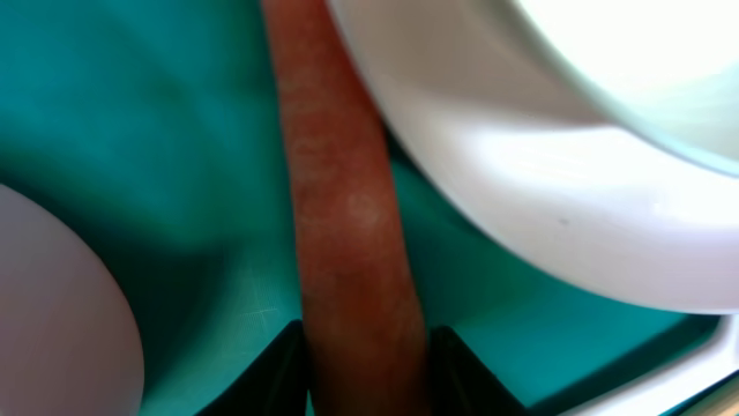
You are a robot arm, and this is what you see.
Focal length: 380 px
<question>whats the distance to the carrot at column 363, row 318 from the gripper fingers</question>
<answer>About 1.7 cm</answer>
